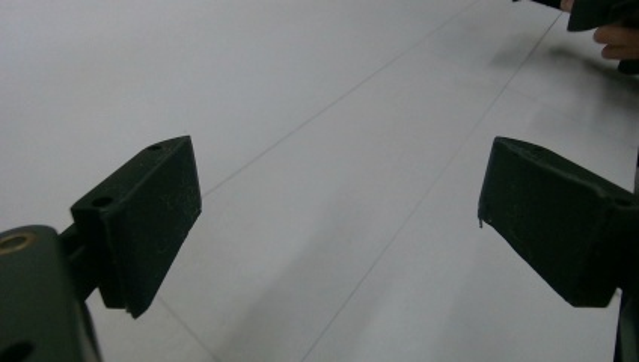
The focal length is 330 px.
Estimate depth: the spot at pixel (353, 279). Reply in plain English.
6.1 inches, roughly.

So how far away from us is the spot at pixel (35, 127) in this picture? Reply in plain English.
Depth: 7.3 inches.

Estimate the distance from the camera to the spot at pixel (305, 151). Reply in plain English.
The camera is 8.1 inches from the spot at pixel (305, 151).

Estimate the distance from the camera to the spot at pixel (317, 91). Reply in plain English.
Roughly 9.8 inches.

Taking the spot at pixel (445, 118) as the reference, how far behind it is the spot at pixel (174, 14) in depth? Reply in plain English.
Just about 1.7 inches.

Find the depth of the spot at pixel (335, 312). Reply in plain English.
About 5.6 inches.

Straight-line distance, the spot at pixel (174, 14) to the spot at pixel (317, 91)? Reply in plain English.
Best guess: 6.3 inches.

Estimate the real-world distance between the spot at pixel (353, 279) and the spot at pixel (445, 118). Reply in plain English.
roughly 6.1 inches

